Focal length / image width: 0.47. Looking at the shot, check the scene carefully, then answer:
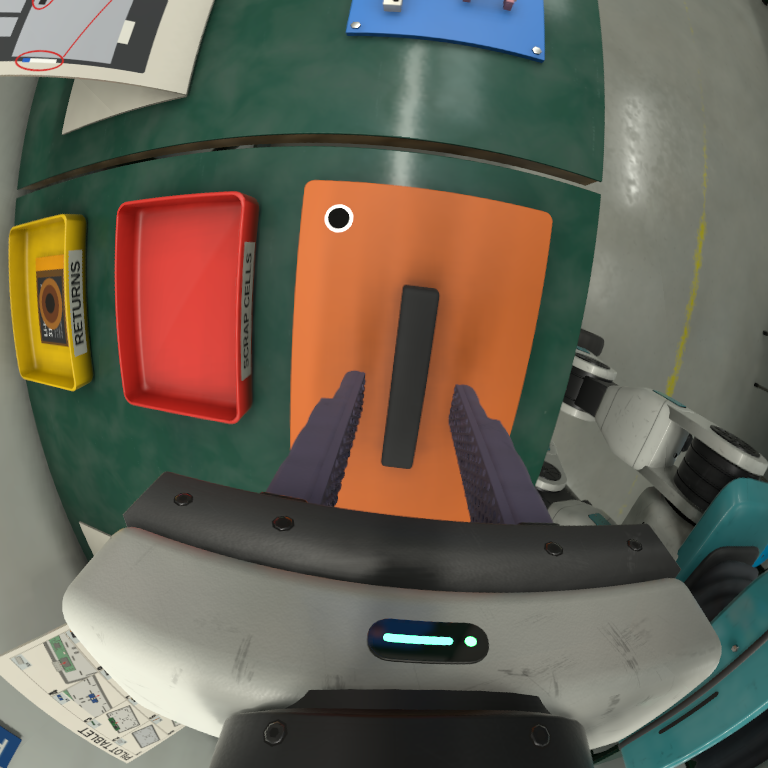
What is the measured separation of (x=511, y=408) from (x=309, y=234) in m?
0.181

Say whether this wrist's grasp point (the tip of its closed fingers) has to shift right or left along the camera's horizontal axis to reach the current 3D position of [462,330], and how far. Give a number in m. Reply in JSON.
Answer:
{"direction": "right", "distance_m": 0.037}

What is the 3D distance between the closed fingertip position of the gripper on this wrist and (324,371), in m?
0.068

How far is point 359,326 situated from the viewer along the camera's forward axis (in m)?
0.234

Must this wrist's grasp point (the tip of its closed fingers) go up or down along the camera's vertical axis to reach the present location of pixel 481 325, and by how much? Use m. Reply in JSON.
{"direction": "up", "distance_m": 0.046}

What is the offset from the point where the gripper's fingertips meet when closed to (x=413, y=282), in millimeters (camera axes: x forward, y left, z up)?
(15, -5, 72)

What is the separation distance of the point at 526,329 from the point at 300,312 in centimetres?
15.1

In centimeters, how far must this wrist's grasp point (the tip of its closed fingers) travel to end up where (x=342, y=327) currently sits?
6.7

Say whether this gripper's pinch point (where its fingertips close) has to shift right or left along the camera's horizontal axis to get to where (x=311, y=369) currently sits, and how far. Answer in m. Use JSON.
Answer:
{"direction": "left", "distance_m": 0.064}

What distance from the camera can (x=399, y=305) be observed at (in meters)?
0.228

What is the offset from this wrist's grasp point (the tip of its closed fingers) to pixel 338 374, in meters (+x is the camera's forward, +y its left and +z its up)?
(0.038, 0.045, 0.014)

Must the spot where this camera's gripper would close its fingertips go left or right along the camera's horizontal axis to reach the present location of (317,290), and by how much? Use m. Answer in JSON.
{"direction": "left", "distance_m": 0.057}

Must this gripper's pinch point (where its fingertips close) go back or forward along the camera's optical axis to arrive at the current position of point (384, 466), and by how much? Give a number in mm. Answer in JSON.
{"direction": "forward", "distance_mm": 61}

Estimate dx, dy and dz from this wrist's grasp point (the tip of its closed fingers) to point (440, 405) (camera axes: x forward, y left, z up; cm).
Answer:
(4.2, -2.5, -0.7)

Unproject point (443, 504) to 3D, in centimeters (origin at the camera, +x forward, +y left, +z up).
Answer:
(27.8, -4.8, -9.7)

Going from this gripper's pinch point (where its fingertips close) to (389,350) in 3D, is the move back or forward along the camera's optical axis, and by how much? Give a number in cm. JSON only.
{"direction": "forward", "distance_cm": 3.1}

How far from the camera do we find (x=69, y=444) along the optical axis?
325mm

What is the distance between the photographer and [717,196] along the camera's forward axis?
2.682 feet

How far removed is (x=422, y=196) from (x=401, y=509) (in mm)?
231

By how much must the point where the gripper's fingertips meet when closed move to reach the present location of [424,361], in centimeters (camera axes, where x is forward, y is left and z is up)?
(0.8, -1.0, 2.1)
